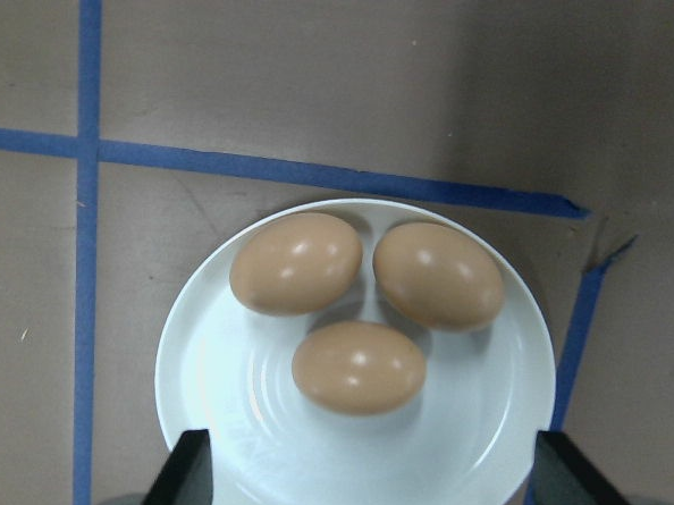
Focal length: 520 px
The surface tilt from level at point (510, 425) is 21 degrees.
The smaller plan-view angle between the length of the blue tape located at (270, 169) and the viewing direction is 85 degrees.
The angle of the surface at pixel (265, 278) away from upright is 76 degrees.
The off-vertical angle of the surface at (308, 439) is 88 degrees.
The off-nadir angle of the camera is 11 degrees.
